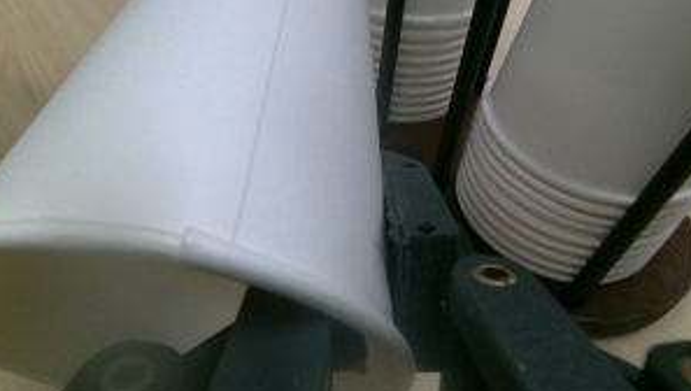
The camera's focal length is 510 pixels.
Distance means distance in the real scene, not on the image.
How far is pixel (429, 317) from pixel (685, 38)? About 9.6 cm
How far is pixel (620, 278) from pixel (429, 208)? About 12.9 cm
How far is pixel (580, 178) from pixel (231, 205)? About 12.2 cm
